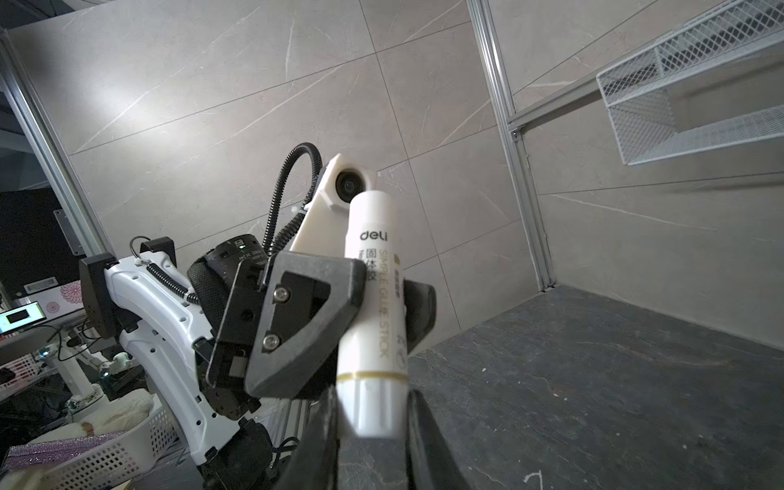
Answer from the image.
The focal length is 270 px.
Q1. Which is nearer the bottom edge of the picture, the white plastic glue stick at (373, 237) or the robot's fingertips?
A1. the robot's fingertips

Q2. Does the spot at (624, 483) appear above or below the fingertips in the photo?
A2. below

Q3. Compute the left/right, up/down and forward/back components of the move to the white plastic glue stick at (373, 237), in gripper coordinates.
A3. right: 0.1 cm, up: 4.0 cm, forward: 4.0 cm

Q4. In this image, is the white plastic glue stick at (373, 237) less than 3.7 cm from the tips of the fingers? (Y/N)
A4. N

